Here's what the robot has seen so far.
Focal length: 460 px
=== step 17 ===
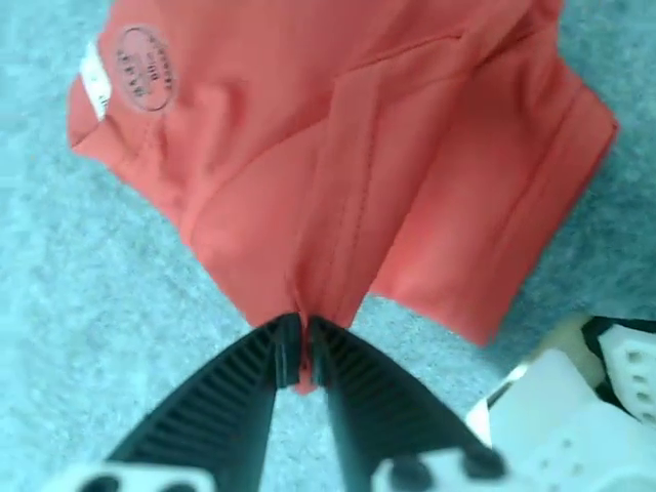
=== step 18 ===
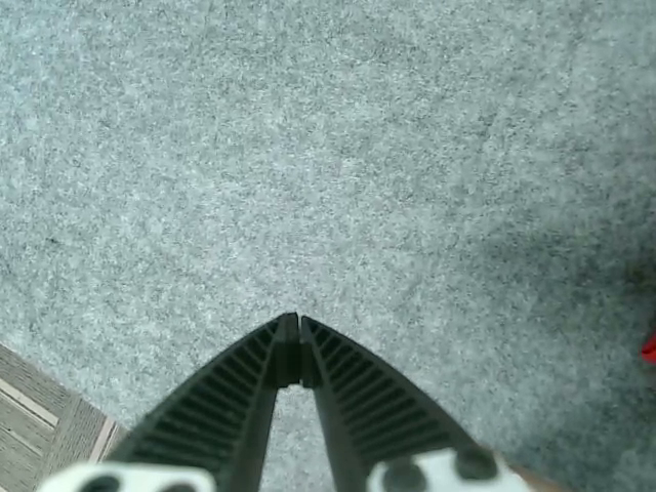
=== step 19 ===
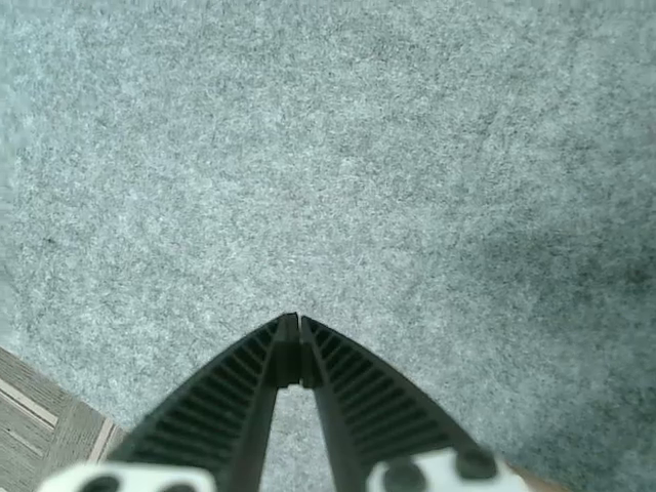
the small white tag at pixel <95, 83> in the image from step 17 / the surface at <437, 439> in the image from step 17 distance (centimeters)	20.0
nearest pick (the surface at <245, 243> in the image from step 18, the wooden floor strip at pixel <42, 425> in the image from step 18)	surface at <245, 243> in the image from step 18
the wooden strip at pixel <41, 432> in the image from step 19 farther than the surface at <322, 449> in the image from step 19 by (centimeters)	84.9
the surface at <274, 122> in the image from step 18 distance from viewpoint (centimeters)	25.9
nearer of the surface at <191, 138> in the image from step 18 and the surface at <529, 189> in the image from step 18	surface at <529, 189> in the image from step 18
